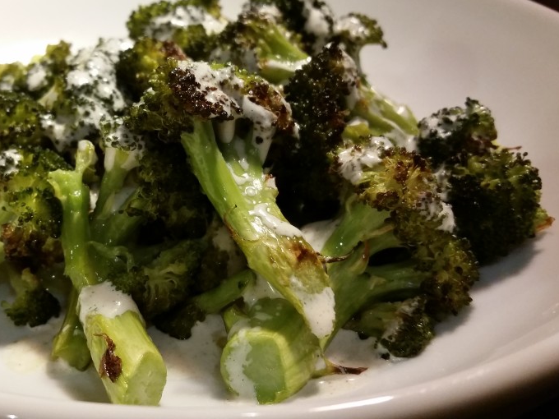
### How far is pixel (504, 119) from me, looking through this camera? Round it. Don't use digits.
Thirty centimetres

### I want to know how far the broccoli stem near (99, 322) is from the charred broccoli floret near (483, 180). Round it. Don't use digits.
Eleven centimetres

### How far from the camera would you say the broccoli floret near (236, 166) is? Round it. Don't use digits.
Twenty-four centimetres

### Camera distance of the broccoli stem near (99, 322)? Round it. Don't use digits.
Twenty-two centimetres

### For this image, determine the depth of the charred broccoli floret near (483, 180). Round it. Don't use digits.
Twenty-five centimetres

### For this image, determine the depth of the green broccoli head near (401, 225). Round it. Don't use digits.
Twenty-three centimetres

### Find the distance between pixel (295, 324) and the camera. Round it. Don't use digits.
Twenty-two centimetres

